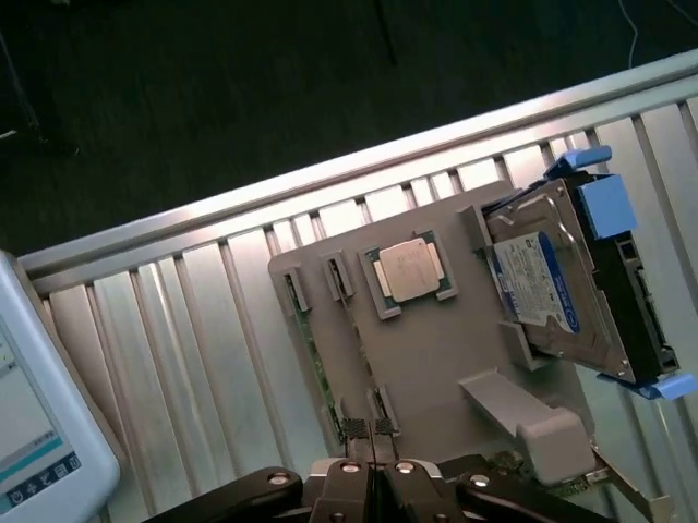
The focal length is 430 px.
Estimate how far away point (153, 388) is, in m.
0.353
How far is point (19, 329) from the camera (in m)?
0.319
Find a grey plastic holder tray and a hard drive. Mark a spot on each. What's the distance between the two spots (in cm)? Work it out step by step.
Grey plastic holder tray: pixel (437, 343), depth ≈ 34.2 cm
Hard drive: pixel (565, 264), depth ≈ 21.8 cm
Difference in the image plane ≈ 7.4 cm
Depth difference = 34.2 - 21.8 = 12.4 cm
Straight-line distance = √(difference in the image plane² + depth difference²) = √(7.4² + 12.4²) = 14.4 cm
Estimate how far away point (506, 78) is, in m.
1.223
